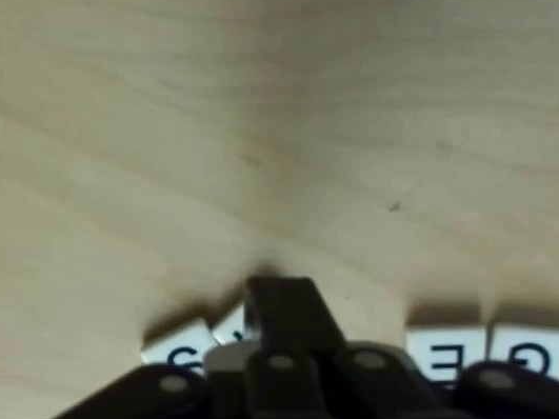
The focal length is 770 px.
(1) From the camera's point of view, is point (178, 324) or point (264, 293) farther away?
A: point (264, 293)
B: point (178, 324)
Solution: B: point (178, 324)
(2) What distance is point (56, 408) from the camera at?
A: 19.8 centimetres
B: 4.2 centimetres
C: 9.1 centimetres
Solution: A: 19.8 centimetres
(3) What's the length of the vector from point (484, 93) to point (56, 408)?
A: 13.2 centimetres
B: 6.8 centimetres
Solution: A: 13.2 centimetres
